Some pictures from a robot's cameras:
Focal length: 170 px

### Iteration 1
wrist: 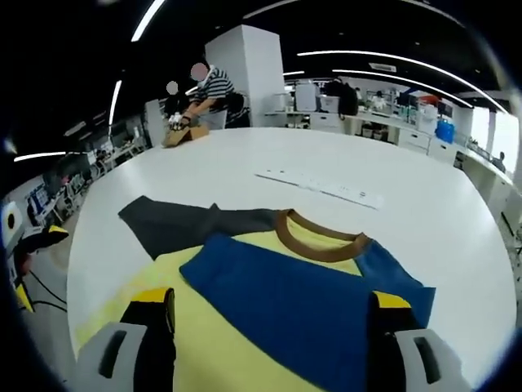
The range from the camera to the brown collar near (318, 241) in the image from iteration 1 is 0.220 m.
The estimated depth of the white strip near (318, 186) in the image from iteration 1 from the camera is 0.345 m.

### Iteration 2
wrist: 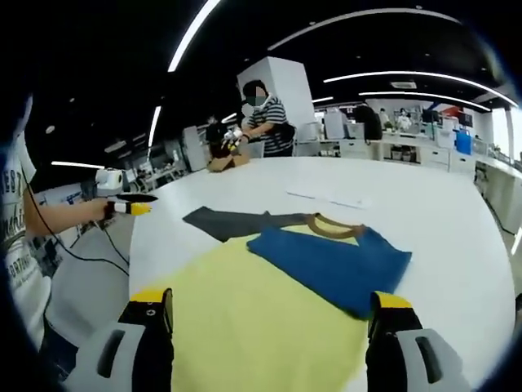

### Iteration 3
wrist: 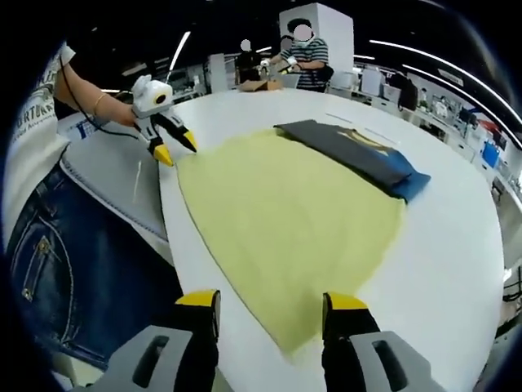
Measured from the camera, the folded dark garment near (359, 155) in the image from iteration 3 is 0.277 m away.
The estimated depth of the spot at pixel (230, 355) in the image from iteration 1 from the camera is 0.109 m.
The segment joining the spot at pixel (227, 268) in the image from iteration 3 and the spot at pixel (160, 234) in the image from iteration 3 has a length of 0.112 m.
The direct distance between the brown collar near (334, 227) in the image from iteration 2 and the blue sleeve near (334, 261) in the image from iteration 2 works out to 0.111 m.
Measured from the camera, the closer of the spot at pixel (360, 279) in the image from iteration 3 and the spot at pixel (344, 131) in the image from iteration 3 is the spot at pixel (360, 279) in the image from iteration 3.
